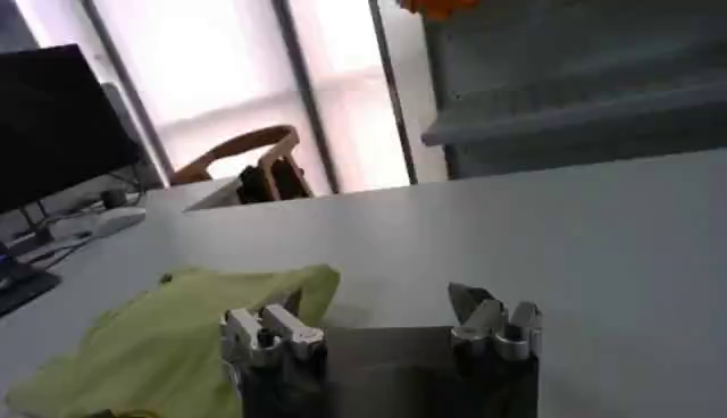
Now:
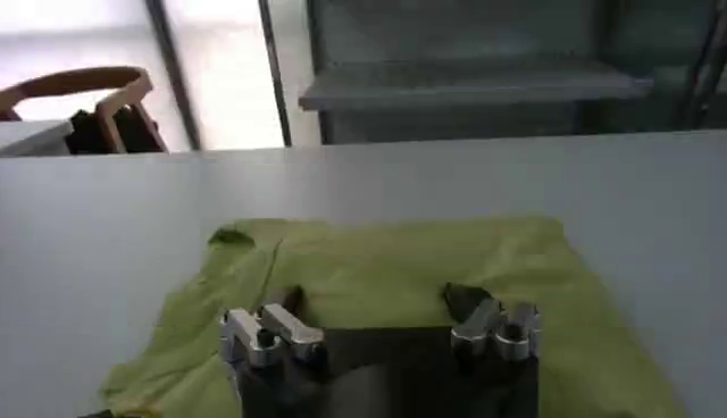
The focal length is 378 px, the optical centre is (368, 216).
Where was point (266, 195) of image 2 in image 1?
[387, 233]
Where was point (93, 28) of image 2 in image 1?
[257, 100]
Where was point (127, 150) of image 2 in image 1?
[281, 196]
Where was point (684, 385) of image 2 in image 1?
out of view
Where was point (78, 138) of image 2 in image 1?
[246, 189]
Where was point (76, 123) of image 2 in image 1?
[245, 177]
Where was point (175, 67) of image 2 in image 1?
[316, 121]
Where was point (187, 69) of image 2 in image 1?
[326, 121]
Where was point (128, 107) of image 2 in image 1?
[281, 159]
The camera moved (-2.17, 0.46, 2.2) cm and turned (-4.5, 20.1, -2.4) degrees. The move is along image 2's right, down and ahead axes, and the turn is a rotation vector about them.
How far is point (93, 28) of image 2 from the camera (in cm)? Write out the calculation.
Same point in image 1: (257, 100)
Lens distortion: small
With the camera's turn undone = (257, 100) rotated by (4.5, -20.1, 2.4) degrees = (89, 31)
Disparity in x = 89 - 93 = -4 px, too small to triangulate
Depth: about 157.3 cm
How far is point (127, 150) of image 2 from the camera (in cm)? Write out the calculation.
Same point in image 1: (281, 196)
Lens distortion: small
With the camera's turn undone = (281, 196) rotated by (4.5, -20.1, 2.4) degrees = (122, 153)
Disparity in x = 122 - 127 = -5 px, too small to triangulate
Depth: about 146.3 cm
